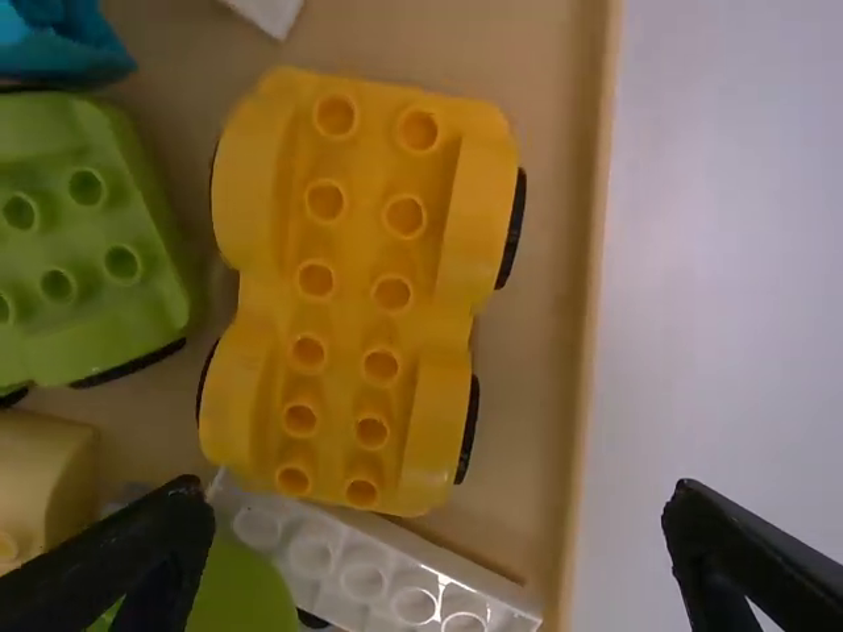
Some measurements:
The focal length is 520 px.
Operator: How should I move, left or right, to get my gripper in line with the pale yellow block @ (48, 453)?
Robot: Left for the pale yellow block @ (48, 453).
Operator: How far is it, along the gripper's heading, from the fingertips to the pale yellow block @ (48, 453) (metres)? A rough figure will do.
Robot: About 0.04 metres along the axis.
